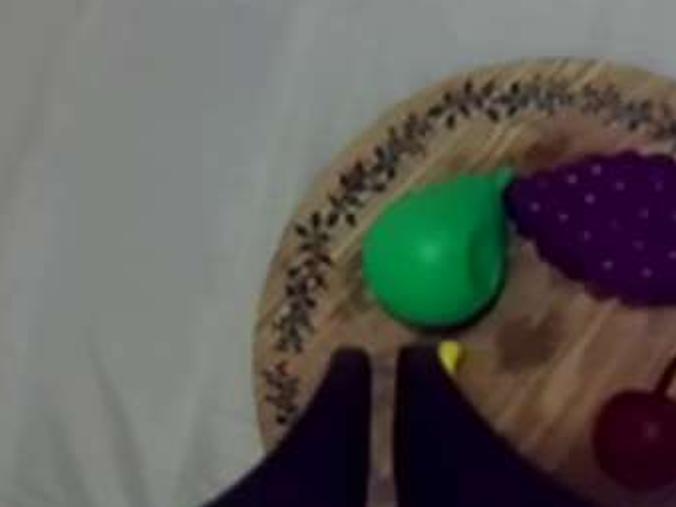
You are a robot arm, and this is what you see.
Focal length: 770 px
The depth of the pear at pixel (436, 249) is thirty-six centimetres.
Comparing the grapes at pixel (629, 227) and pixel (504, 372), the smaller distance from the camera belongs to the grapes at pixel (629, 227).
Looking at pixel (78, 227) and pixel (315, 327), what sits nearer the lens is pixel (315, 327).
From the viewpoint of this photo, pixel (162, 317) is forty-nine centimetres away.
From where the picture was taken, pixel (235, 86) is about forty-nine centimetres away.
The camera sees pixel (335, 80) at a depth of forty-seven centimetres.
